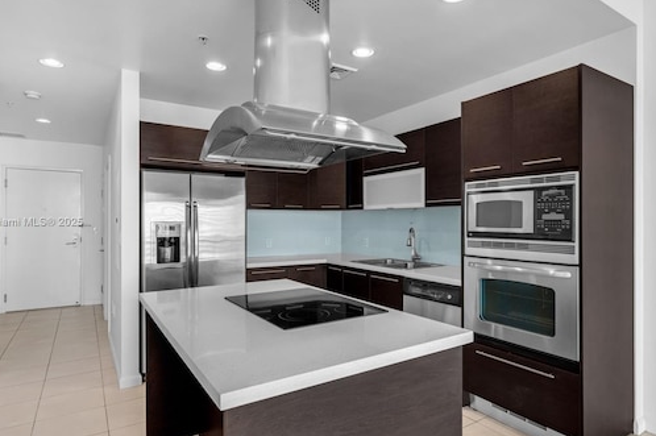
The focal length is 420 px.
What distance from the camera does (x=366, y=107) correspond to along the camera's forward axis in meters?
4.47

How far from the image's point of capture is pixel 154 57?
10.1 feet

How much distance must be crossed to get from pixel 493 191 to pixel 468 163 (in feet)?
0.97

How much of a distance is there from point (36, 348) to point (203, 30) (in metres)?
3.78

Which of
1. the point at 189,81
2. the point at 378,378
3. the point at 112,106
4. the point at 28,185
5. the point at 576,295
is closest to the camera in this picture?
the point at 378,378

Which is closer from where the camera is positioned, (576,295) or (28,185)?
(576,295)

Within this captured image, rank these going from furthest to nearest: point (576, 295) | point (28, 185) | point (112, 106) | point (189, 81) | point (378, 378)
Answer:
point (28, 185) → point (112, 106) → point (189, 81) → point (576, 295) → point (378, 378)

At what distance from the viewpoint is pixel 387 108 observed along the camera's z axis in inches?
178

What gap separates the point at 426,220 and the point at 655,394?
7.42 feet

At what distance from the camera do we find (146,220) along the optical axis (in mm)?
3550

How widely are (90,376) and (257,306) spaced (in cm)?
247

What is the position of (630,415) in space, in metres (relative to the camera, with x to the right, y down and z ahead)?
(1.85, 1.21, 2.49)

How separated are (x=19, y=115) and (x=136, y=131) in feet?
7.81

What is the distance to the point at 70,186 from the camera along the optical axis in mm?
6265

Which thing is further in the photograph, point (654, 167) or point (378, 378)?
point (654, 167)

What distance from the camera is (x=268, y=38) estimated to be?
6.24 feet

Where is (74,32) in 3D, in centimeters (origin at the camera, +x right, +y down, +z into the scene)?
(-161, -118, 269)

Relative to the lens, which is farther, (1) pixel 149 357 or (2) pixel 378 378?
(1) pixel 149 357

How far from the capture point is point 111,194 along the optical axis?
4640mm

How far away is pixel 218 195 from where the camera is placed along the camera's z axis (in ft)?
12.8

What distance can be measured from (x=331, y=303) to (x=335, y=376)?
893 millimetres

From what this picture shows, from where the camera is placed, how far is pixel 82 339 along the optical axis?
4668 millimetres

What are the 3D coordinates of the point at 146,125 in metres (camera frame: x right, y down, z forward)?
(-1.55, -0.79, 3.59)
